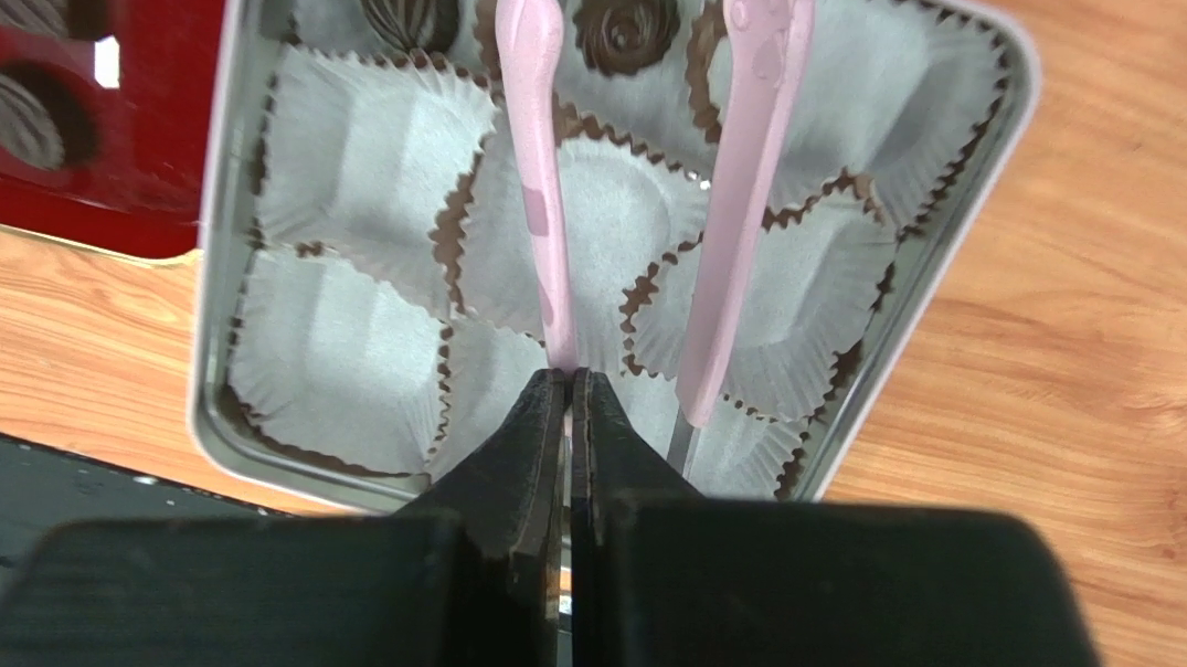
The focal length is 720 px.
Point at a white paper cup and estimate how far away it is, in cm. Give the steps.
Pixel: (380, 125)
Edge pixels: (348, 258), (394, 64)
Span in pixels = √((394 − 348)² + (258 − 64)²) = 199 px
True span ≈ 5.8 cm
Depth = focal length × true span ÷ span in pixels = 720 × 5.8 ÷ 199 = 21.0 cm
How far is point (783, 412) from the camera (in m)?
0.220
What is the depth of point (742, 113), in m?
0.131
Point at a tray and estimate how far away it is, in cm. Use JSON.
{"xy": [296, 469], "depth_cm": 21.9}
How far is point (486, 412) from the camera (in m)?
0.231
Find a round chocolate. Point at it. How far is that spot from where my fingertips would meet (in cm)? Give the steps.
Where the fingertips would meet: pixel (562, 385), depth ≈ 14.9 cm
Round chocolate: pixel (31, 114), depth ≈ 21.2 cm
Forward = object depth − fingertip depth = 21.2 − 14.9 = 6.3 cm
Right of the fingertips ≈ -16.0 cm
Down from the fingertips ≈ -7.4 cm
Total distance = √(forward² + right² + down²) = √(6.3² + (-16.0)² + (-7.4)²) = 18.7 cm
